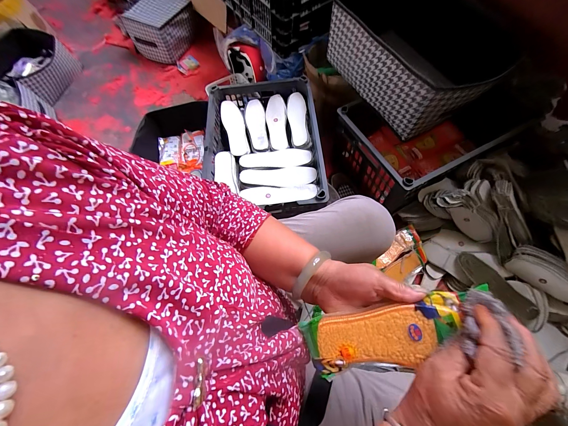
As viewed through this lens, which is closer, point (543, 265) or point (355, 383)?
point (355, 383)

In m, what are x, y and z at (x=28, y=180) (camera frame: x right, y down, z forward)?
(-0.162, -0.021, 0.153)

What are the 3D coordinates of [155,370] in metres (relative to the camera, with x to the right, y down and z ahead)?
(-0.089, 0.109, 0.168)

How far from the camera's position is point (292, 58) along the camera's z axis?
2.960 feet

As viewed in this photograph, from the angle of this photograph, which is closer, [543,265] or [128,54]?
[543,265]

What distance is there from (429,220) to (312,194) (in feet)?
1.37

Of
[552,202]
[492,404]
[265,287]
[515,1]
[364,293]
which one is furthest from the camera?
[552,202]

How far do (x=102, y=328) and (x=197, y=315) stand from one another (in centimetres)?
6.3

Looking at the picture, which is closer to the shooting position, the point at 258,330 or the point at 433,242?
the point at 258,330

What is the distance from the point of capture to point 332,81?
0.83 meters

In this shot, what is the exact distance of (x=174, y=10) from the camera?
1388 millimetres

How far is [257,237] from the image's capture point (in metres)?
0.33

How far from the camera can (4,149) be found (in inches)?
5.75

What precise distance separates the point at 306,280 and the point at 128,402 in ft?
0.66

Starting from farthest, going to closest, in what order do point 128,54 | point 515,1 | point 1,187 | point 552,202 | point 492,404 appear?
point 128,54 > point 552,202 > point 515,1 > point 492,404 > point 1,187

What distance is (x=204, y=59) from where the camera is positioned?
137.1cm

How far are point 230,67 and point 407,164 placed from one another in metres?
1.00

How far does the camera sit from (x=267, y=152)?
0.79 metres

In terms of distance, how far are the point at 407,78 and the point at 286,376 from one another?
659mm

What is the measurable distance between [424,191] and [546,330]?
0.52 m

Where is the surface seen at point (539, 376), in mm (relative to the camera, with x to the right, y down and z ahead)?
(203, 130, 192)

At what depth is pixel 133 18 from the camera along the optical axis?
136.6cm

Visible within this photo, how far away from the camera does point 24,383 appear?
0.382 feet
